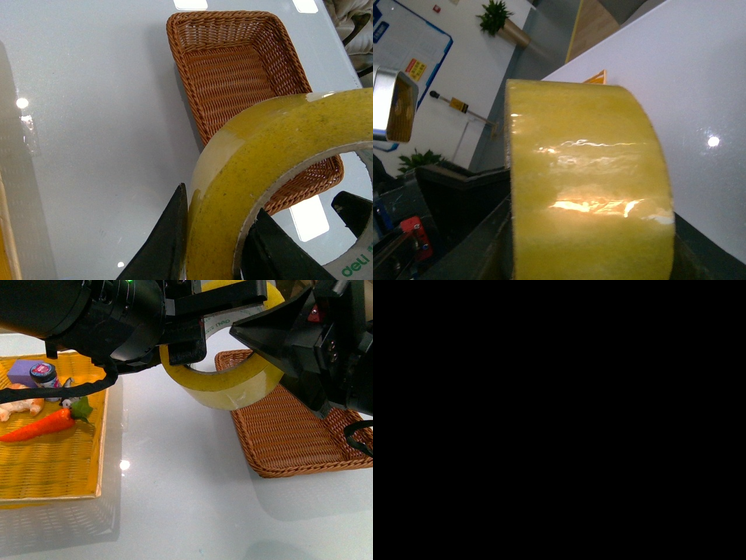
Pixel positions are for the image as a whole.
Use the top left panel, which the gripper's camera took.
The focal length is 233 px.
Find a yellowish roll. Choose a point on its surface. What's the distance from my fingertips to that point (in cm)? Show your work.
Where the fingertips would meet: at (206, 192), depth: about 10.2 cm
Yellowish roll: at (274, 146), depth: about 6.6 cm
Forward = object depth - fingertip depth = 6.6 - 10.2 = -3.6 cm
Right of the fingertips: about 1.6 cm
Down from the fingertips: about -2.1 cm
Straight-line distance = sqrt(forward^2 + right^2 + down^2) = sqrt((-3.6)^2 + 1.6^2 + (-2.1)^2) = 4.5 cm
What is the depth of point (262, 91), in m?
0.455
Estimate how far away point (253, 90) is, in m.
0.448
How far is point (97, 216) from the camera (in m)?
0.313
